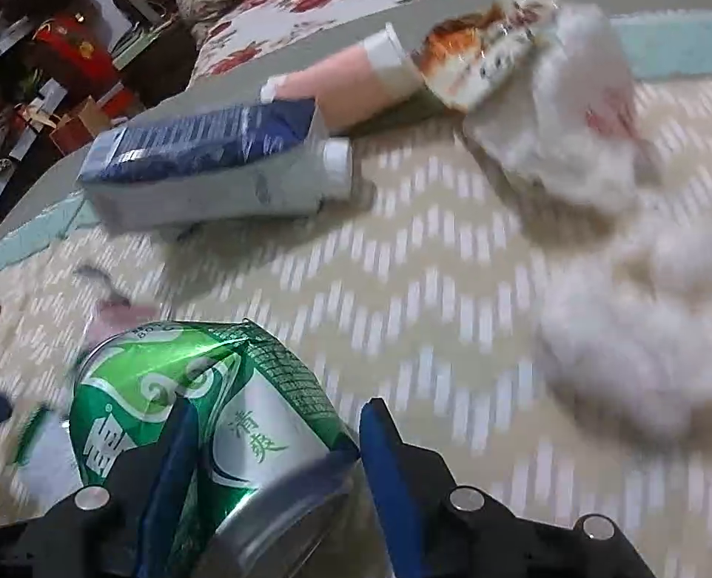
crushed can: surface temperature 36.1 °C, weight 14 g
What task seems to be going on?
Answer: The gripper seems to be picking up a crushed can from a cluttered surface.
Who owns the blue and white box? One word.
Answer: Unknown
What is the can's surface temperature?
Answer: 36.1 °C
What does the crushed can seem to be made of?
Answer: It seems to be made of thin metal.
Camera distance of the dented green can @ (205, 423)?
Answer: The dented green can @ (205, 423) sits about 11.0cm away.
